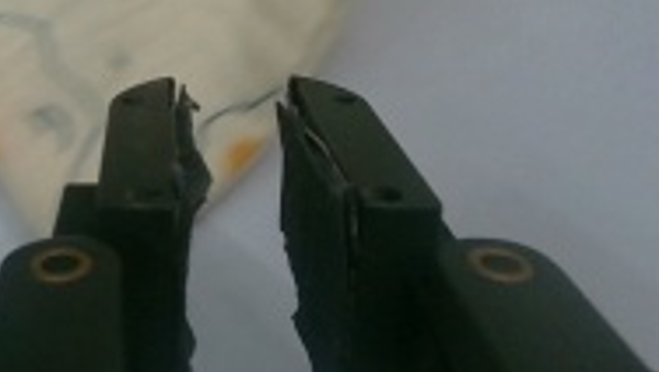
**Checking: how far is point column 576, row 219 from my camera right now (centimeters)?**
Around 15.5 cm.

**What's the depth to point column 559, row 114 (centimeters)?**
Around 16.2 cm.

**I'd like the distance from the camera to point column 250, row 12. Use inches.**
Around 6.5 in.

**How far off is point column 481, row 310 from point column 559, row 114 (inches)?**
Around 4.0 in.

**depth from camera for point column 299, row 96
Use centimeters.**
Around 10.0 cm.

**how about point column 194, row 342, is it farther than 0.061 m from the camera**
Yes.

